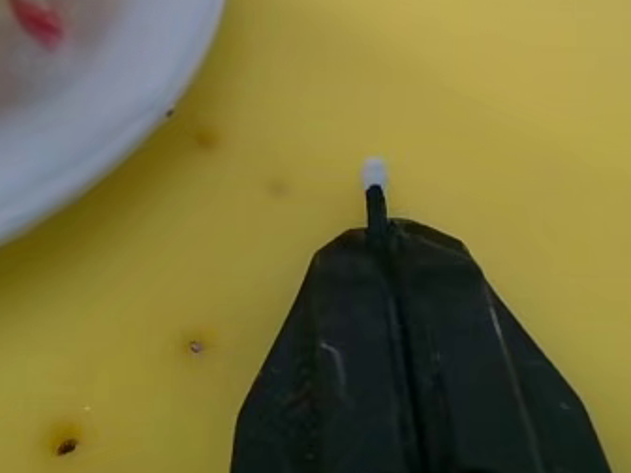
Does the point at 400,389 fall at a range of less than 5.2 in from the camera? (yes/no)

yes

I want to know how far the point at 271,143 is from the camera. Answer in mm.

115 mm

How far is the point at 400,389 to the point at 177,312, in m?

0.042 m

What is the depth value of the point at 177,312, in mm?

101 mm

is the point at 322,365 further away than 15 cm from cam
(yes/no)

no

